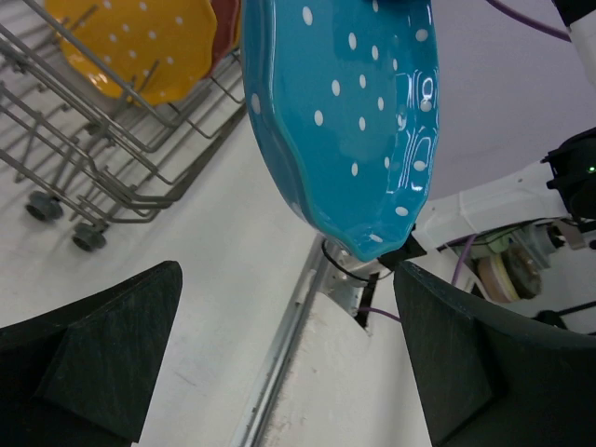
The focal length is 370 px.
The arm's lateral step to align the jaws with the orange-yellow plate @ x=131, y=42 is 19.3 centimetres left.
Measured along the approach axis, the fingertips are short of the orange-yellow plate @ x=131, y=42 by 35.8 centimetres.
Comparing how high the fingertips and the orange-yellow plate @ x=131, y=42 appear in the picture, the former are lower.
